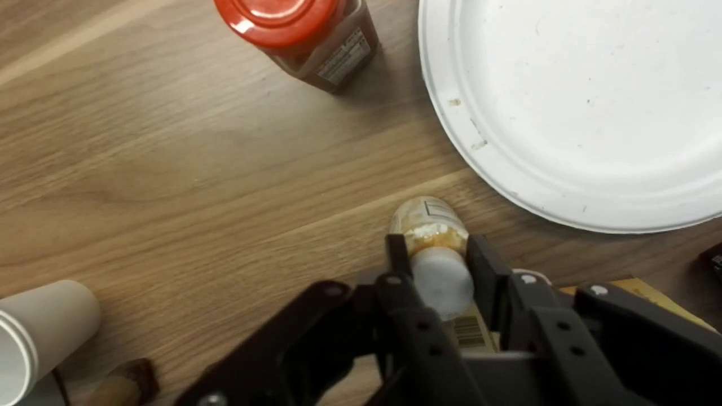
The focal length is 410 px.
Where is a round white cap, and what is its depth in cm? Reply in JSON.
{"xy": [442, 277], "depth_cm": 15.5}
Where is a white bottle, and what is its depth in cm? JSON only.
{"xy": [425, 220], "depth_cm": 18.0}
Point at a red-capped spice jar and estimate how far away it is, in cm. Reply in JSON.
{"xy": [314, 34], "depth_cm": 13.7}
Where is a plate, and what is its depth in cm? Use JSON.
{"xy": [575, 82], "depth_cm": 22.5}
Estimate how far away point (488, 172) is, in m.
0.220
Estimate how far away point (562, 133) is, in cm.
23.0
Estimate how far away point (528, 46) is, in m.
0.224
